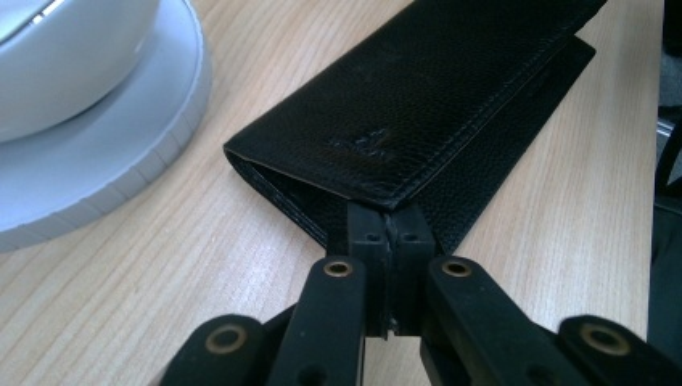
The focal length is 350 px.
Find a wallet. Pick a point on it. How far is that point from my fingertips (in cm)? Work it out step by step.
Where the fingertips would meet: pixel (370, 216), depth ≈ 11.4 cm
Wallet: pixel (407, 127), depth ≈ 10.6 cm
Ahead = object depth − fingertip depth = 10.6 − 11.4 = -0.8 cm
Right of the fingertips ≈ 1.1 cm
Down from the fingertips ≈ -2.7 cm
Total distance = √(ahead² + right² + down²) = √((-0.8)² + 1.1² + (-2.7)²) = 3.0 cm
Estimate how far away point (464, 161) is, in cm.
15.3
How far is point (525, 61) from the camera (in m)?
0.128
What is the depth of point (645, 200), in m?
0.169
